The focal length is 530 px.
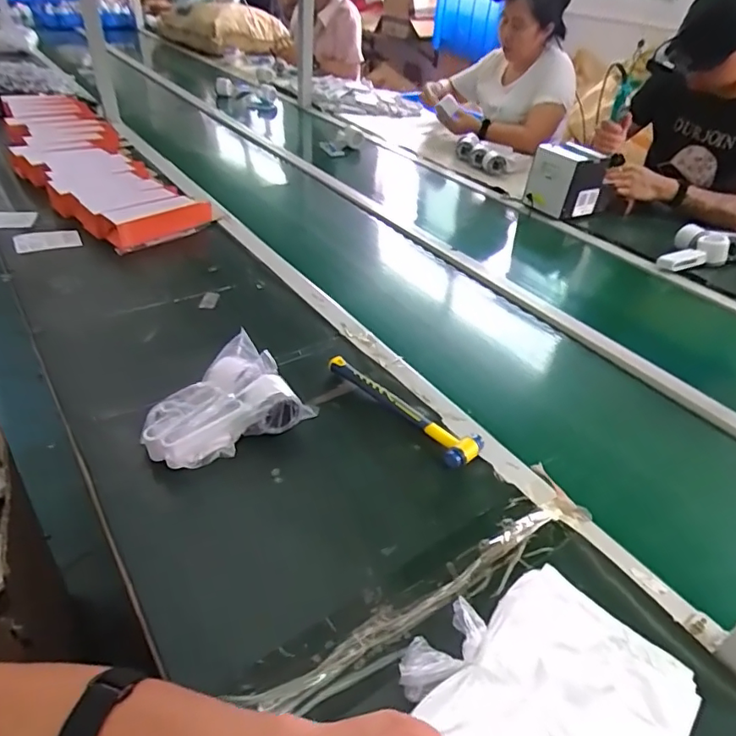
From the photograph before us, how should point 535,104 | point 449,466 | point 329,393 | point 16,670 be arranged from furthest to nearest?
point 535,104
point 329,393
point 449,466
point 16,670

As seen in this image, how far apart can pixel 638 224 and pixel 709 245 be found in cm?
30.4

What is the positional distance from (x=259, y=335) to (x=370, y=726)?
587mm

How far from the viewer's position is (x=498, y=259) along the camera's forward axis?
5.439 ft

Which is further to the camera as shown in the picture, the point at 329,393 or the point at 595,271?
the point at 595,271

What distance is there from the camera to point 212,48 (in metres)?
2.497

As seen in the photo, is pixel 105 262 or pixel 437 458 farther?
pixel 105 262

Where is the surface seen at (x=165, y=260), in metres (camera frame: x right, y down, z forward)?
(-0.384, -0.203, 1.013)

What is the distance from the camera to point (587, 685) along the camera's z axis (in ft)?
1.323

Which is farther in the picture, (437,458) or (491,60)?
(491,60)

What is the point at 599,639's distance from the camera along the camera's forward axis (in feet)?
1.390

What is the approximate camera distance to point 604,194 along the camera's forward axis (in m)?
1.354

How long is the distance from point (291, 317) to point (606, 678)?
2.116 feet

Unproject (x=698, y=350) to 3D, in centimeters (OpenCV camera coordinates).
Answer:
(130.2, -6.8, 210.7)

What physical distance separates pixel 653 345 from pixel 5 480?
2154 millimetres

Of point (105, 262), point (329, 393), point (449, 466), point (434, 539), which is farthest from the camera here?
point (105, 262)

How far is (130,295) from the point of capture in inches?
35.50

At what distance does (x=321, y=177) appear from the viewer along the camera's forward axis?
1422 mm

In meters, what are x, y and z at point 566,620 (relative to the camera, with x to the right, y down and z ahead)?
(0.162, 0.206, 0.435)

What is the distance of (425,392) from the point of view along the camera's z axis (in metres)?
0.757

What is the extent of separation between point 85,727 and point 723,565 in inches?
23.86

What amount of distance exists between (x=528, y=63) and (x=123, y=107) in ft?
5.051

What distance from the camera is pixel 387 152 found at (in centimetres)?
169.7
